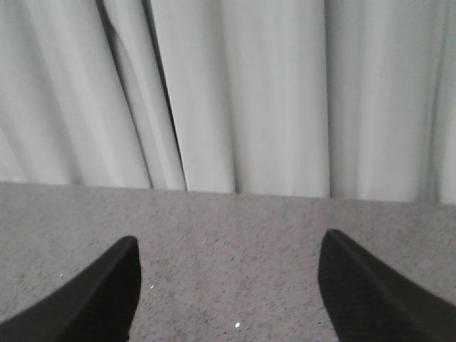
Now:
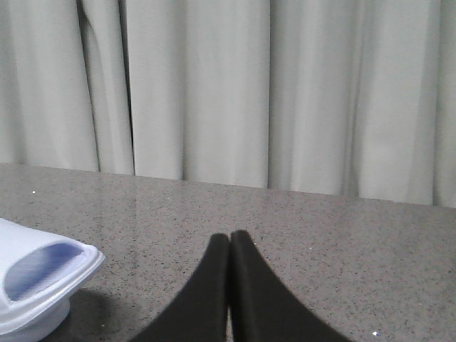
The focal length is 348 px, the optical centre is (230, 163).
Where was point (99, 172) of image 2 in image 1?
[152, 188]
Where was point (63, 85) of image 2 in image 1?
[102, 105]
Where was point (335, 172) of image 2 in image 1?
[411, 177]
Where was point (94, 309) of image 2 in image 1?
out of view
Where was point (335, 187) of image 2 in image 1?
[412, 193]
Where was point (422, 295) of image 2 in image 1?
out of view
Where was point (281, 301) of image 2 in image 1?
on the gripper
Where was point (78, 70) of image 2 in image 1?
[113, 88]
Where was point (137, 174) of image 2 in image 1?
[189, 188]
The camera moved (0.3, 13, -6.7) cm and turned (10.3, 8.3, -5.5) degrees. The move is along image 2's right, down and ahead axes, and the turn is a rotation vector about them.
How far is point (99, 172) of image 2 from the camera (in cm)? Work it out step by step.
In image 1: (152, 188)
Lens distortion: small
Corrected for the turn = (152, 188) rotated by (-10.3, -8.3, 5.5) degrees = (88, 244)
Disparity in y = 244 - 172 = 72 px
Pixels from centre = 244 - 163 = 81 px
Depth = (focal length · move down - pixels from centre · move ahead) / disparity = (348 · 13 - 81 · (-6.7)) / 72 = (4524 - (-542.7)) / 72 = 5066.7 / 72 = 70.4 cm
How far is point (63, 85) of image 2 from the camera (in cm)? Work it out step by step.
In image 1: (102, 105)
Lens distortion: small
Corrected for the turn = (102, 105) rotated by (-10.3, -8.3, 5.5) degrees = (48, 151)
Disparity in y = 151 - 85 = 66 px
Pixels from centre = 151 - 163 = -12 px
Depth = (focal length · move down - pixels from centre · move ahead) / disparity = (348 · 13 - (-12) · (-6.7)) / 66 = (4524 - 80.4) / 66 = 4443.6 / 66 = 67.3 cm
